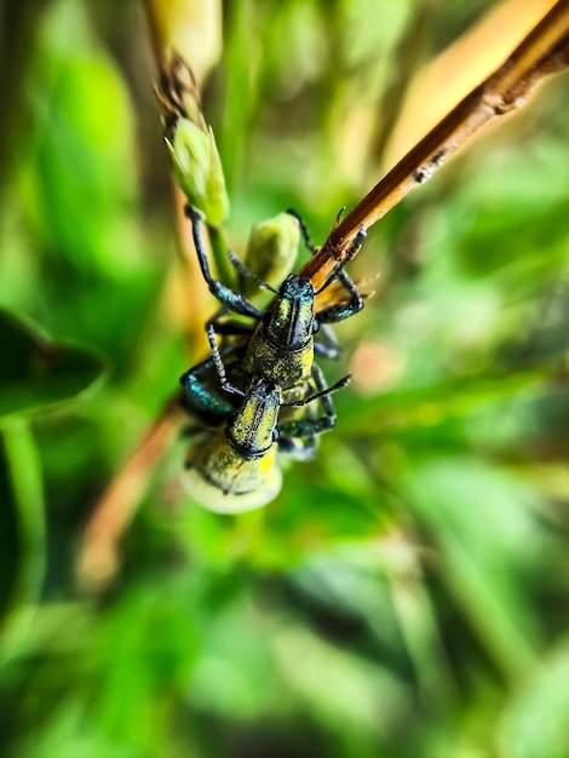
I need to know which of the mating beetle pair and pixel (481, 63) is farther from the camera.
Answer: pixel (481, 63)
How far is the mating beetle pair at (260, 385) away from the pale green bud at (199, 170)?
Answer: ~12 mm
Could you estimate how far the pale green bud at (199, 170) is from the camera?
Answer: ~50 mm
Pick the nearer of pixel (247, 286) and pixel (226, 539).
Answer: pixel (247, 286)
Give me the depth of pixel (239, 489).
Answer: ~61 mm
